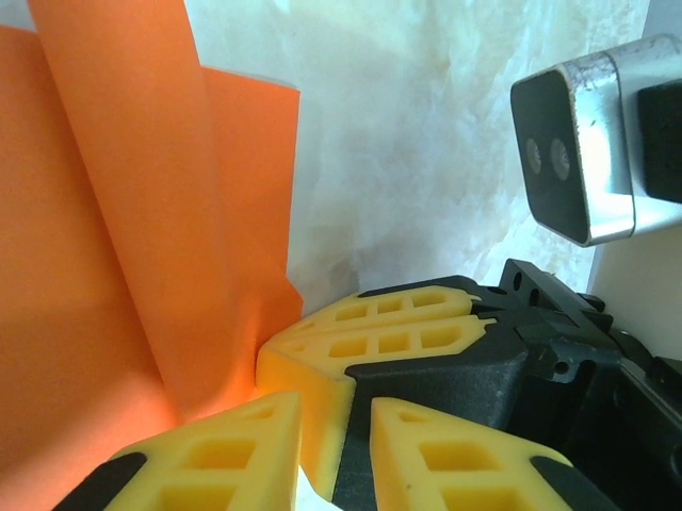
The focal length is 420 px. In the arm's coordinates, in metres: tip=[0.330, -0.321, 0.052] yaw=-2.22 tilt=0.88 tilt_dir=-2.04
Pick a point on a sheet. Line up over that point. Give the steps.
Sheet: at (106, 265)
Going straight down, the gripper lands at: (337, 412)
Gap right in the image: about -0.029 m
Gap up in the image: about 0.033 m
Image right, in the arm's axes = (cos(yaw), sin(yaw)) = (cos(-2.22), sin(-2.22)) = (-0.605, -0.797)
Image up, in the arm's axes = (-sin(yaw), cos(yaw)) = (0.797, -0.605)
Move = gap right * image right + gap up * image up = -0.029 * (-0.605, -0.797) + 0.033 * (0.797, -0.605) = (0.044, 0.003) m
Goal = tip + move = (0.330, -0.321) + (0.044, 0.003) = (0.374, -0.318) m
Distance to move = sqrt(0.044^2 + 0.003^2) = 0.044 m
Lined up already (within 0.02 m)? 0.044 >= 0.02, so no
